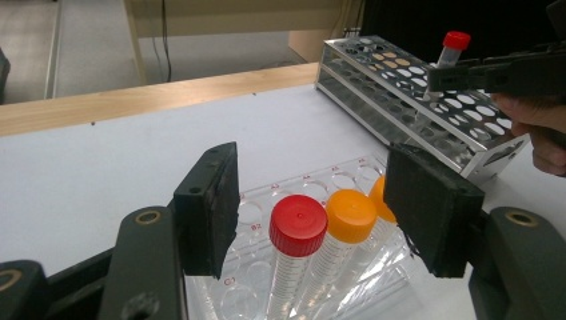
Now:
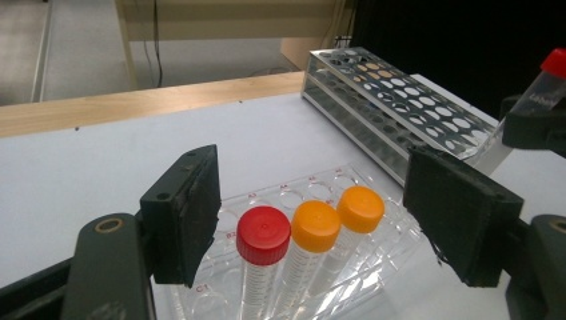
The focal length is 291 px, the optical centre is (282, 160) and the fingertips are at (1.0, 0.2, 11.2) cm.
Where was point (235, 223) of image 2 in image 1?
[265, 213]
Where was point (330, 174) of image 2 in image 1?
[353, 164]
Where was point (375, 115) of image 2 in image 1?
[393, 104]
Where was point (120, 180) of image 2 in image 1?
[138, 174]
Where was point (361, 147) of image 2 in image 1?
[378, 137]
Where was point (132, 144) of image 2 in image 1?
[148, 138]
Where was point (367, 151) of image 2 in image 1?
[385, 141]
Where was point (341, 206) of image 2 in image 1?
[375, 194]
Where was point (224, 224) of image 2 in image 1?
[249, 216]
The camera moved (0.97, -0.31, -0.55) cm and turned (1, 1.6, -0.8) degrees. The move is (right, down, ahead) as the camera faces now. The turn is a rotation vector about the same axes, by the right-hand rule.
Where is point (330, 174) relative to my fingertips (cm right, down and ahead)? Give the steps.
In image 1: (353, 164)
Lens distortion: small
Without the rotation = (353, 164) rotated by (-1, -1.6, 0.8) degrees = (344, 170)
Parallax in x = 344 − 330 = 14 px
Pixels from centre = 344 − 282 = 62 px
Depth = (focal length × move right − pixels from centre × move ahead) ÷ parallax = (291 × 0.97 − 62 × (-0.55)) ÷ 14 = (282.27 − (-34.1)) ÷ 14 = 316.37 ÷ 14 = 22.6 cm
Right of the camera = (x − centre x) × depth ÷ focal length = (330 − 282) × 22.6 ÷ 291 = 3.7 cm
Down from the camera = (y − centre y) × depth ÷ focal length = (174 − 160) × 22.6 ÷ 291 = 1.1 cm
Offset = (right, down, depth) − fingertips = (3.7, 1.1, 22.6) − (1.0, 0.2, 11.2) = (2.7, 0.9, 11.4) cm
Between the fingers? no
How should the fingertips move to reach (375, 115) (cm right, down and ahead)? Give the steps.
In image 1: (393, 104)
Lens distortion: small
Without the rotation = (393, 104) rotated by (-1, -1.6, 0.8) degrees = (384, 111)
Parallax in x = 384 − 375 = 9 px, too small to triangulate
Estimated depth ≈ 33.9 cm
Right of the camera = (x − centre x) × depth ÷ focal length = (375 − 282) × 33.9 ÷ 291 = 10.8 cm
Down from the camera = (y − centre y) × depth ÷ focal length = (115 − 160) × 33.9 ÷ 291 = -5.2 cm
Offset = (right, down, depth) − fingertips = (10.8, -5.2, 33.9) − (1.0, 0.2, 11.2) = (9.8, -5.4, 22.7) cm
Between the fingers? no
